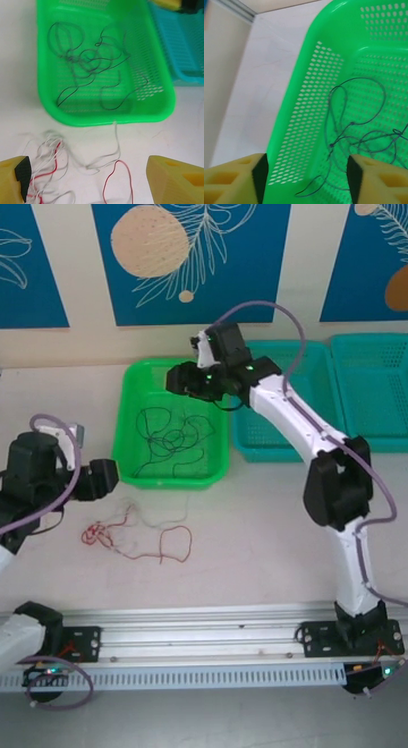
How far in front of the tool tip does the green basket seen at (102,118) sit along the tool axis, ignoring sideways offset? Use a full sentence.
The fingertips would come level with the green basket seen at (102,118) after a forward move of 15.7 centimeters.
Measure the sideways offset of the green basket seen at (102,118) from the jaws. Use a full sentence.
The arm's lateral step to align the jaws with the green basket seen at (102,118) is 2.4 centimeters to the right.
